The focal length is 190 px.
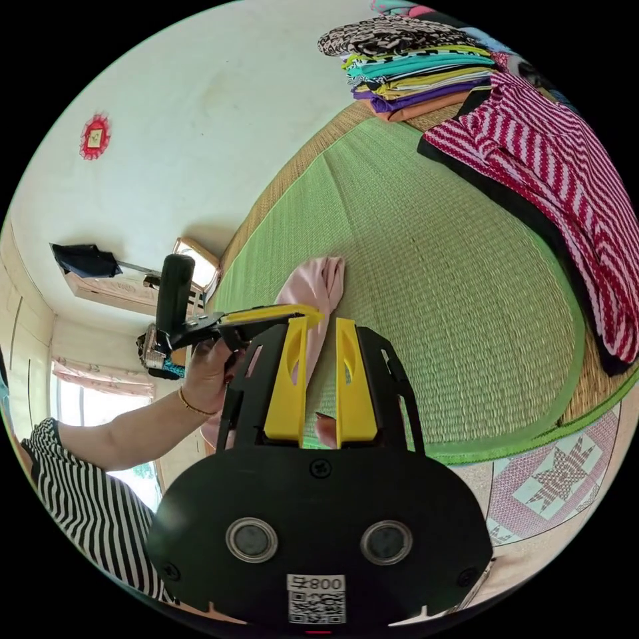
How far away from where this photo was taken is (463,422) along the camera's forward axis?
0.372 ft

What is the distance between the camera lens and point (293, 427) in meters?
0.060

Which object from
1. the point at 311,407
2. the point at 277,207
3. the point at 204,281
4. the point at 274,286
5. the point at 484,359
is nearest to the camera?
the point at 484,359

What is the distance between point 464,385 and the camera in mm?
122

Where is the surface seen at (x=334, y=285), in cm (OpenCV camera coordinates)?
(1.9, -5.3, 24.9)

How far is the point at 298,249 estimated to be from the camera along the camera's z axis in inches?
14.50

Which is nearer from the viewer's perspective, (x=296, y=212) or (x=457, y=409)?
(x=457, y=409)

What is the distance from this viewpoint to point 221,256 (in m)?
1.049

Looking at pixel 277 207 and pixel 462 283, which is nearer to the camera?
pixel 462 283

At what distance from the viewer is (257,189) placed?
69.1cm

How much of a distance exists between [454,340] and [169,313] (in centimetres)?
29.0

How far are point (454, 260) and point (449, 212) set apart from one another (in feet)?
0.207

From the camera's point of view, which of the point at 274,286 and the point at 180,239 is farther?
the point at 180,239

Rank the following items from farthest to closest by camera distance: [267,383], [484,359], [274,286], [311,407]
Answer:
[274,286] → [311,407] → [484,359] → [267,383]

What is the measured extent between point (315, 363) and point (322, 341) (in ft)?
0.114

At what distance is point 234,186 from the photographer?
651 millimetres

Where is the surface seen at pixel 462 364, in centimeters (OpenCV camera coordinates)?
(12.0, 3.4, 12.7)

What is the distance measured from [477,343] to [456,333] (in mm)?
21

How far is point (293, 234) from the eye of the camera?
40.0cm

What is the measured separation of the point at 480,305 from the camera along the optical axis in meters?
0.124

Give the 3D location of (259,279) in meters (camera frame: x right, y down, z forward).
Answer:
(-0.168, -0.124, 0.495)

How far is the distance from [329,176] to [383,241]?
25.6 centimetres

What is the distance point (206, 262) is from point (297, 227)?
84.2 centimetres
